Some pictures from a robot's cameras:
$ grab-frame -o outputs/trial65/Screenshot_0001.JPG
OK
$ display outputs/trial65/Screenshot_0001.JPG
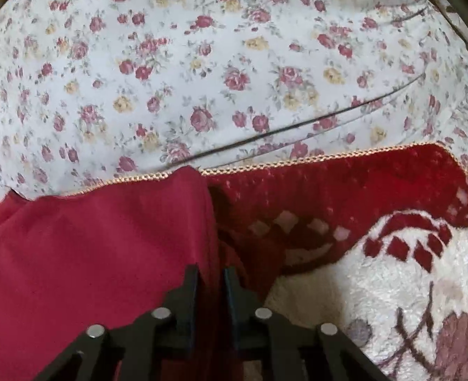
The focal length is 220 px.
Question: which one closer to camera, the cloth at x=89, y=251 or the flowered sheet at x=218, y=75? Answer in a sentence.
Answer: The cloth is closest.

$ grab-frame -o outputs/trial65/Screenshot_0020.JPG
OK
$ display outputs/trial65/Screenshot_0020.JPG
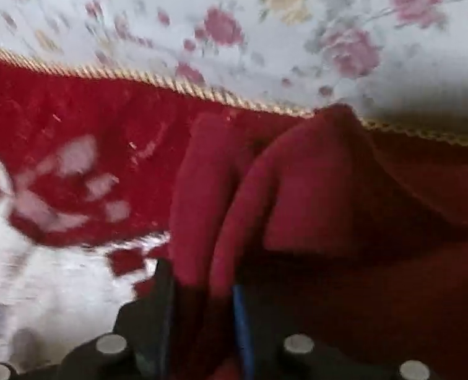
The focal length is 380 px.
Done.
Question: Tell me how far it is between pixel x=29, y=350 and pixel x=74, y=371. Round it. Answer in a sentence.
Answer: It comes to 14 cm.

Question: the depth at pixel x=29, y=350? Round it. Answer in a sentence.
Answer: Pixel x=29, y=350 sits about 17 cm away.

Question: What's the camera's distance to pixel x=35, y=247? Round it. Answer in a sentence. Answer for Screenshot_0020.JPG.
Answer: The depth is 21 cm.

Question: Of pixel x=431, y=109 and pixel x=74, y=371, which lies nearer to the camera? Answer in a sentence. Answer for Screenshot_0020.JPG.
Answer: Pixel x=74, y=371 is nearer the lens.

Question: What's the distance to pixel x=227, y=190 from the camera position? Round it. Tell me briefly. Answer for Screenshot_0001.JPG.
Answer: Approximately 24 cm.

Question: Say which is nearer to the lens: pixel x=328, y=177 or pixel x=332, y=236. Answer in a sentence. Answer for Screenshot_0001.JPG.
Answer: The closer one is pixel x=332, y=236.

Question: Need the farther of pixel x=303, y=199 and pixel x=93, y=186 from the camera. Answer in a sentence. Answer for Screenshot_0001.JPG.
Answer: Pixel x=93, y=186 is further.

